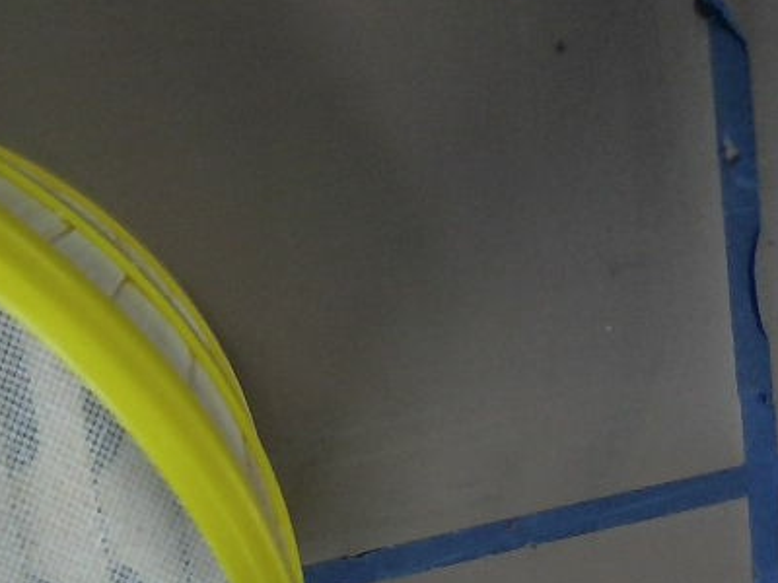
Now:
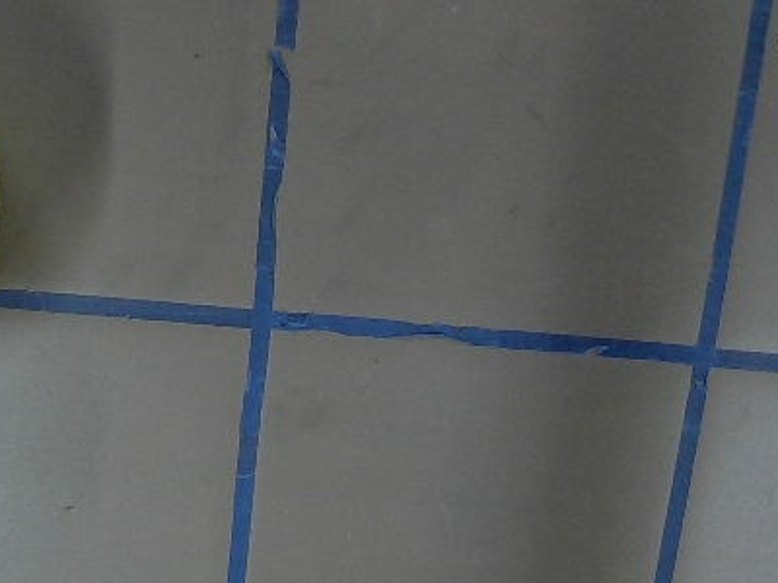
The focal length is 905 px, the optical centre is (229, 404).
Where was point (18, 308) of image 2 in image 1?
out of view
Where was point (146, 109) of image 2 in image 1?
[491, 179]
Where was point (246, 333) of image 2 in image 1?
[741, 507]
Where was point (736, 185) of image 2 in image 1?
out of view
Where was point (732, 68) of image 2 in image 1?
out of view
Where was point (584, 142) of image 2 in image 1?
out of view
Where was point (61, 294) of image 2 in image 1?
[409, 544]
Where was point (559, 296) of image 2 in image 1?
out of view
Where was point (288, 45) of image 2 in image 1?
out of view
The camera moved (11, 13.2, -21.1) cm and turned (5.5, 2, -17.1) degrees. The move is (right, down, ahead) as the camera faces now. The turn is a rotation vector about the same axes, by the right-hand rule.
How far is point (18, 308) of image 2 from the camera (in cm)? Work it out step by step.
In image 1: out of view, so can't triangulate
Depth by eye ≈ 46.3 cm
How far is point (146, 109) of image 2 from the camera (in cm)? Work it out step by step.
In image 1: (491, 179)
Lens distortion: small
Corrected for the turn = (491, 179) rotated by (-5.5, -2, 17.1) degrees = (494, 349)
Shift in x = 494 − 146 = 348 px
Pixels from centre = 494 − 229 = 265 px
Depth = (focal length × move right − pixels from centre × move ahead) ÷ shift = (905 × 11 − 265 × (-21.1)) ÷ 348 = (9955 − (-5591.5)) ÷ 348 = 15546.5 ÷ 348 = 44.7 cm
